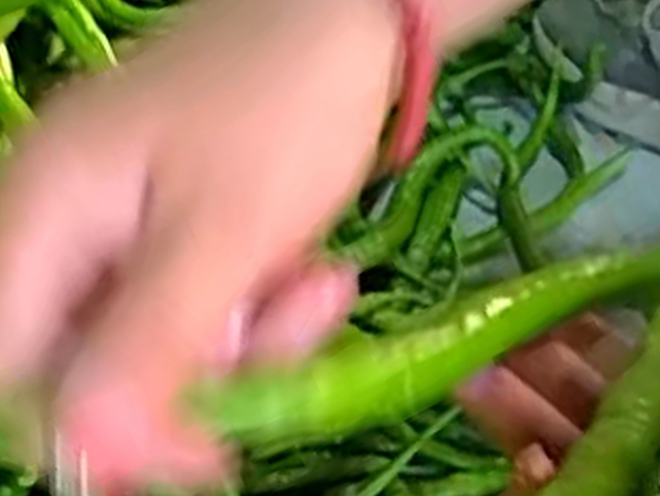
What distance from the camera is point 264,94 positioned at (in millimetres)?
215

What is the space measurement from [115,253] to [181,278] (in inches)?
0.52

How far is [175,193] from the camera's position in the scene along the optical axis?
0.208m

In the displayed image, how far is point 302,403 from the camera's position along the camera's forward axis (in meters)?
0.226

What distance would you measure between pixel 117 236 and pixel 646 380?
124 millimetres

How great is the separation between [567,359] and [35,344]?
0.147 meters

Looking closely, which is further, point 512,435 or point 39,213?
point 512,435

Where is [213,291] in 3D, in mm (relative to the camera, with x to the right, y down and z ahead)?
(-20, 8, 207)

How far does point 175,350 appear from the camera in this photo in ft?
0.662

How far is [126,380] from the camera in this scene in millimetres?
195

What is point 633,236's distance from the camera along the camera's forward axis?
0.684 metres

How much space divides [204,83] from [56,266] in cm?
4.2

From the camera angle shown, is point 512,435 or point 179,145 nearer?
point 179,145

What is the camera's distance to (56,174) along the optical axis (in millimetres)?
211

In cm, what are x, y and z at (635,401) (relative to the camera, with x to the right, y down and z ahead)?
(6.7, 3.4, 25.5)

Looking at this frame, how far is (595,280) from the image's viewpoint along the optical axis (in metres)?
0.307

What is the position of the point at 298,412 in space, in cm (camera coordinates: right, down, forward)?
(-0.6, 3.1, 22.5)

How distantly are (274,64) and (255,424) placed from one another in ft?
0.216

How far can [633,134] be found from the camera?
0.718m
